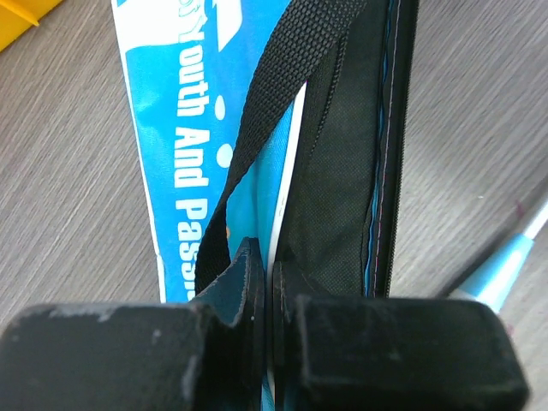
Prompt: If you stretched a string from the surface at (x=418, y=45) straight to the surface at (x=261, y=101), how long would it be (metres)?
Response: 0.127 metres

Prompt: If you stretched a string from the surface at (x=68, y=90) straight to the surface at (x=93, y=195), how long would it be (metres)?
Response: 0.073 metres

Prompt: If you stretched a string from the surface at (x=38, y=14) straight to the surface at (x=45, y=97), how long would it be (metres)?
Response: 0.051 metres

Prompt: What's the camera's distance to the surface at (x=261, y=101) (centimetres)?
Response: 12.5 centimetres

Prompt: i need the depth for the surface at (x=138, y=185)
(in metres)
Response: 0.222 metres

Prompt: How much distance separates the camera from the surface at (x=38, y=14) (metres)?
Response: 0.216 metres

